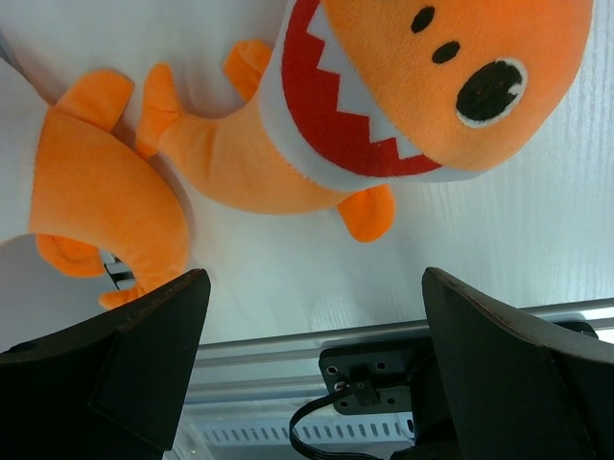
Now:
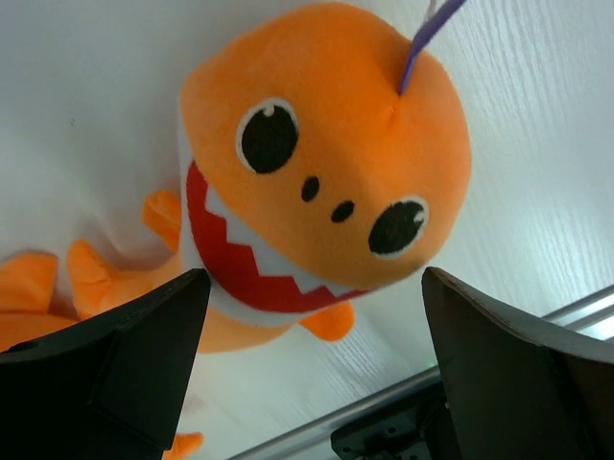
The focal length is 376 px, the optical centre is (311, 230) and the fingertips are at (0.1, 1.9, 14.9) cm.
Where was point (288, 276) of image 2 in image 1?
[364, 116]
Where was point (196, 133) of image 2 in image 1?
out of view
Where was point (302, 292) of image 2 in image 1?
[371, 141]
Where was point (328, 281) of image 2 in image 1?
[403, 132]
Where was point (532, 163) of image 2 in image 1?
out of view
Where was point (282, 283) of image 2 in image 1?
[356, 123]
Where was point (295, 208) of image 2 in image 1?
[400, 37]
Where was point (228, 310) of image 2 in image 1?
[290, 148]
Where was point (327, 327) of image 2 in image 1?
[364, 221]
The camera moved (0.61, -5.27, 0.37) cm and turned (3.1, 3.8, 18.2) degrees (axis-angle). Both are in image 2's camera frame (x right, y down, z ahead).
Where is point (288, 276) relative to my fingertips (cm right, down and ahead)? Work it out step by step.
In image 1: (364, 116)
Lens distortion: small
With the camera's turn undone = (364, 116) rotated by (-3.1, -3.8, -18.2) degrees = (304, 131)
Parallax in y = 131 − 276 = -145 px
Pixels from centre = 131 − 230 = -99 px
Depth = (focal length × move down − pixels from centre × move ahead) / parallax = (376 × (-5.27) − (-99) × 0.37) / (-145) = (-1981.52 − (-36.63)) / (-145) = -1944.89 / (-145) = 13.4 cm
Right of the camera = (x − centre x) × depth / focal length = (288 − 311) × 13.4 / 376 = -0.8 cm
Down from the camera = (y − centre y) × depth / focal length = (276 − 230) × 13.4 / 376 = 1.6 cm
Offset = (right, down, depth) − fingertips = (-0.8, 1.6, 13.4) − (0.1, 1.9, 14.9) = (-0.9, -0.3, -1.5) cm
Would closing now pinch that exact spot? maybe
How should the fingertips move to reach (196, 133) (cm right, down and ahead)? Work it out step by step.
In image 1: out of view, so can't triangulate
Estimated depth ≈ 13.1 cm
Right of the camera = (x − centre x) × depth / focal length = (196 − 311) × 13.1 / 376 = -4.0 cm
Down from the camera = (y − centre y) × depth / focal length = (133 − 230) × 13.1 / 376 = -3.4 cm
Offset = (right, down, depth) − fingertips = (-4.0, -3.4, 13.1) − (0.1, 1.9, 14.9) = (-4.1, -5.3, -1.8) cm
Would closing now pinch that exact spot? no
